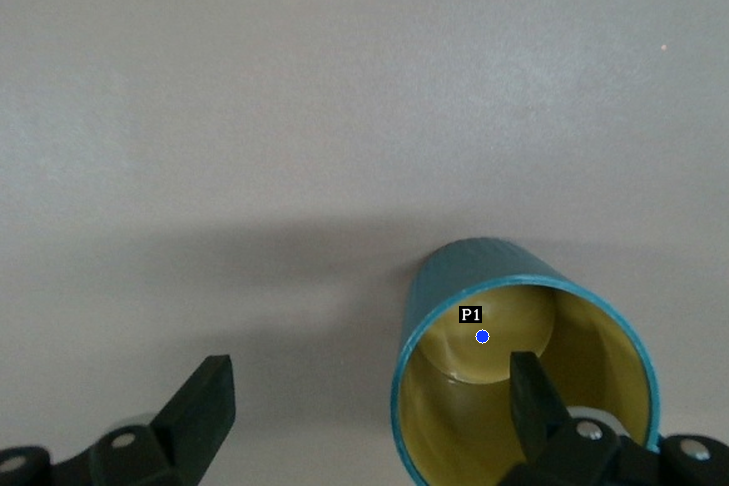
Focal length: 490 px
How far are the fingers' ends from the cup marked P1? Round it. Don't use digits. Eight centimetres
